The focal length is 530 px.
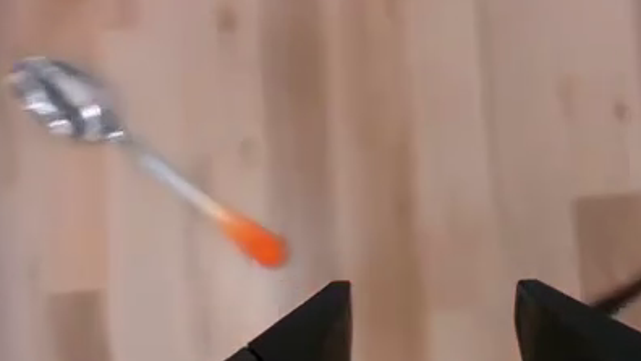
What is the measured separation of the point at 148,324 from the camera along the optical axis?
0.296 m

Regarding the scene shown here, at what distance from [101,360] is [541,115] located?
11.03 inches

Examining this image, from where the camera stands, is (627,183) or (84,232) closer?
(627,183)

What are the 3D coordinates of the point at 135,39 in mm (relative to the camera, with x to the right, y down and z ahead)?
(-105, -80, 321)

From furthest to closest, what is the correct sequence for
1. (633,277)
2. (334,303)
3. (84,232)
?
(84,232), (633,277), (334,303)

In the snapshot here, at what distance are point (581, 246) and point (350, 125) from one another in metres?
0.147

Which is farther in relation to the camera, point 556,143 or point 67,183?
point 67,183

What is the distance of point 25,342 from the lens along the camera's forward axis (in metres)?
0.302

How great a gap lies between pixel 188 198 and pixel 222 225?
0.025m

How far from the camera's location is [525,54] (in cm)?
29.5

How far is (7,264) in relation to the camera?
310mm

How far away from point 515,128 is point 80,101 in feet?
0.786

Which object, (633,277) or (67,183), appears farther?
(67,183)

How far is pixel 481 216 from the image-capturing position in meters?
0.284

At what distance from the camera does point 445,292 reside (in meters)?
0.281

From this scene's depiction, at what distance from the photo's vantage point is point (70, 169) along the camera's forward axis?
1.031ft

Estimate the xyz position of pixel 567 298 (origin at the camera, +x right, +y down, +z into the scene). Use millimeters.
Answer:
(45, 22, 90)

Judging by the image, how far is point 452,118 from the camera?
294mm

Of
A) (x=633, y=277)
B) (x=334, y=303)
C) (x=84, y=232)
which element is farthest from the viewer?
(x=84, y=232)

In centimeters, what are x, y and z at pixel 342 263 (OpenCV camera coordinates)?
(1.3, 4.6, 28.9)

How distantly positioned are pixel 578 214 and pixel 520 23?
0.115m

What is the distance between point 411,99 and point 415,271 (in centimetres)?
9.7

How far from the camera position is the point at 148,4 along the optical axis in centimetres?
32.4
